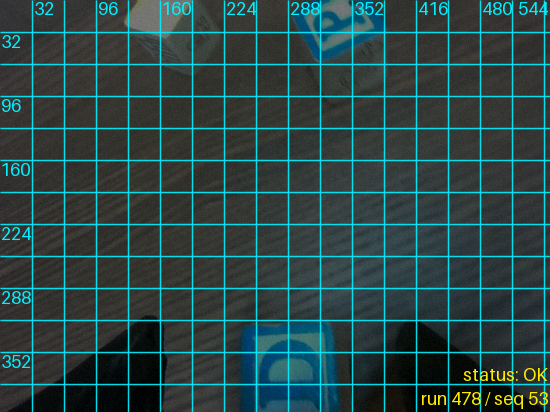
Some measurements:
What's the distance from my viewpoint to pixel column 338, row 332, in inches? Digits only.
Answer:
5.5
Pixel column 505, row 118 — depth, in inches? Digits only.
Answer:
5.8
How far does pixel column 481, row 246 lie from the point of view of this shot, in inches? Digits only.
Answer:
5.3
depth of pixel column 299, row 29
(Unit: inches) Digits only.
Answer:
6.0
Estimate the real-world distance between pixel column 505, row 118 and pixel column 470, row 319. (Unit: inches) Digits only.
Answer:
3.2
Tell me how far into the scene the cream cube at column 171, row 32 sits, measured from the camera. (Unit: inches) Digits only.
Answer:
6.9
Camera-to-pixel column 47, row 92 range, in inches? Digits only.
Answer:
9.3
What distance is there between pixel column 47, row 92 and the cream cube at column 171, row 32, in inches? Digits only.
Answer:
4.4
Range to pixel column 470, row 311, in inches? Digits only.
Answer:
5.0
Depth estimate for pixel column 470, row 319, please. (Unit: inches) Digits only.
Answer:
5.0
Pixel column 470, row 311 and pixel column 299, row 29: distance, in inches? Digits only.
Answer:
5.0
